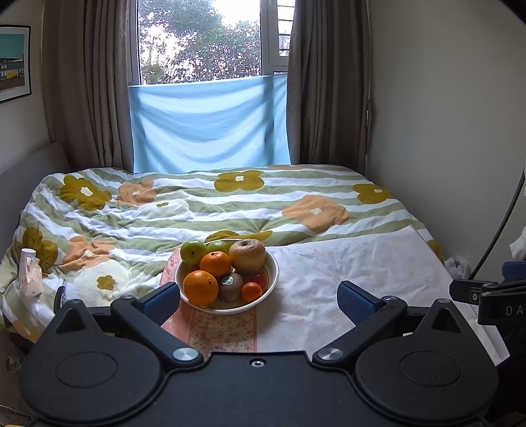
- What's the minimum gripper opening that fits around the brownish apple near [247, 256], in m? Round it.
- About 0.07 meters, judging by the image.
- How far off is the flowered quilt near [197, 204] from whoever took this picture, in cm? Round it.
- Depth: 110 centimeters.
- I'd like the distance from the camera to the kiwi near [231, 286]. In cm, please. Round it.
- About 41 centimeters from the camera.
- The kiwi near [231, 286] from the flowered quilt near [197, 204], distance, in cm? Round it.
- About 76 centimeters.
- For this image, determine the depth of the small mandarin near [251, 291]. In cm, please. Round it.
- Approximately 41 centimeters.
